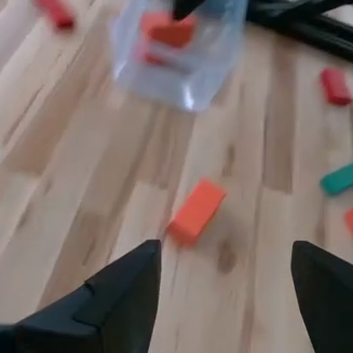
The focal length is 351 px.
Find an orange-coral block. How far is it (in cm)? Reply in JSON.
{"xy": [198, 210], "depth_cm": 33.4}
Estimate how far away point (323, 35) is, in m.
0.573
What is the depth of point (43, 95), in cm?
38.4
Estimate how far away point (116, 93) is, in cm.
41.5
